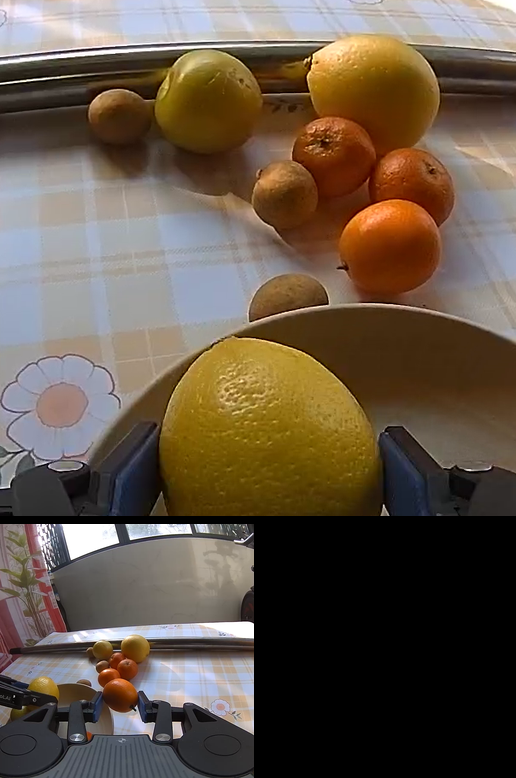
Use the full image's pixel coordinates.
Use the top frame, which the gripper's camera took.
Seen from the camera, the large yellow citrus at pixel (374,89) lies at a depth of 10.8 inches.
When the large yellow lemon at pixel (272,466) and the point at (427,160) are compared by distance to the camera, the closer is the large yellow lemon at pixel (272,466).
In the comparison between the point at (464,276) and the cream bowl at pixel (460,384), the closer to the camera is the cream bowl at pixel (460,384).
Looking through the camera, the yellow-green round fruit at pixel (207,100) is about 10.4 inches away.
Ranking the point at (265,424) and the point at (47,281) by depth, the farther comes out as the point at (47,281).
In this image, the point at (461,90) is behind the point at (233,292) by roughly 4.3 inches.
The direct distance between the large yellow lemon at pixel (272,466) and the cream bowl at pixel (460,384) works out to 4.6 inches.
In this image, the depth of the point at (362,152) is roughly 10.4 inches.
